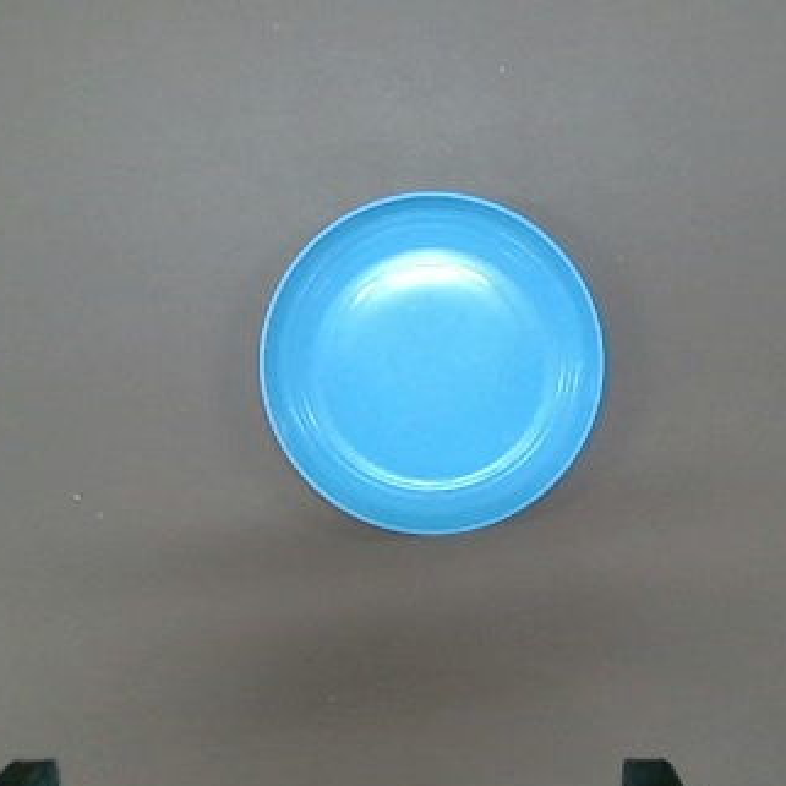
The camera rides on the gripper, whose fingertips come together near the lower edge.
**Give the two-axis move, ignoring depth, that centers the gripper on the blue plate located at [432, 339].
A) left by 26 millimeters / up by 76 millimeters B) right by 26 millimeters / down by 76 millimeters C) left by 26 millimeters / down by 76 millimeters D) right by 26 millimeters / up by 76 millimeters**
D

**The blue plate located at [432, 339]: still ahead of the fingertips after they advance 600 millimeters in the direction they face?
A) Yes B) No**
B

